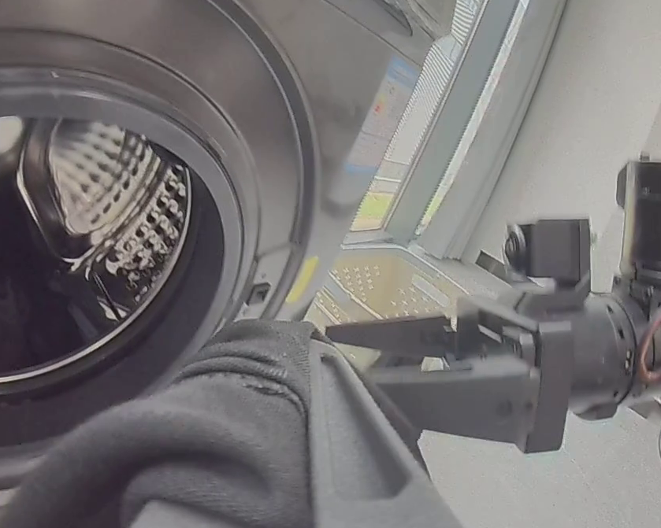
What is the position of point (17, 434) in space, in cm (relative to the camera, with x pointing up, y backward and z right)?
(-16.5, -29.4, -25.2)

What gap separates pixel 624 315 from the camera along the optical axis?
0.185 meters

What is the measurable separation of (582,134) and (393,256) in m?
1.637

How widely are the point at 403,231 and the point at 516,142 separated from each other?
0.811 m

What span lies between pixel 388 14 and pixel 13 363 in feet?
1.602

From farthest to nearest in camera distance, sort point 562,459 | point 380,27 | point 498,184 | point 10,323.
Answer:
point 498,184 > point 562,459 > point 10,323 > point 380,27

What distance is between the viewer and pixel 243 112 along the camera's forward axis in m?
0.248

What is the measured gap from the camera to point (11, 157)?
0.381 meters

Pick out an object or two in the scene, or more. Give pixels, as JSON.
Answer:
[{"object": "cloth", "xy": [192, 455]}]

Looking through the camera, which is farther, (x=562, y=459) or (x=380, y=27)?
(x=562, y=459)

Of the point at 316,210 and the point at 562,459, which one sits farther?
the point at 562,459

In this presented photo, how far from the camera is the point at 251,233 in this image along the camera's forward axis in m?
0.332

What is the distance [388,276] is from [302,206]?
2.505 feet

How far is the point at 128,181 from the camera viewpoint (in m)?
0.546

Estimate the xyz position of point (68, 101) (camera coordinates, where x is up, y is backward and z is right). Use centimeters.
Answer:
(7.0, -15.8, -12.4)

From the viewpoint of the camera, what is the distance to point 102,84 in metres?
0.168

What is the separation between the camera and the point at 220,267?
33.0 cm

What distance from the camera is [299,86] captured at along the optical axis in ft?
0.855
